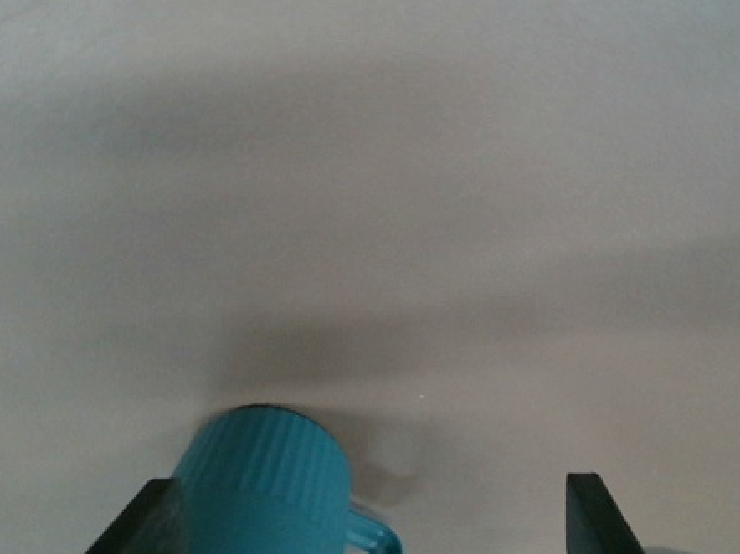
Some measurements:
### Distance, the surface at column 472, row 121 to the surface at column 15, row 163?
Roughly 16.9 centimeters.

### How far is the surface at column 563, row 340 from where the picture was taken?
Around 25.7 centimeters.

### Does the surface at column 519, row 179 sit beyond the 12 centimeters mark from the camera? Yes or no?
Yes.

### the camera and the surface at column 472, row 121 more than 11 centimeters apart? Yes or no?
Yes.

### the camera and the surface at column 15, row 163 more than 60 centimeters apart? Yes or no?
No.

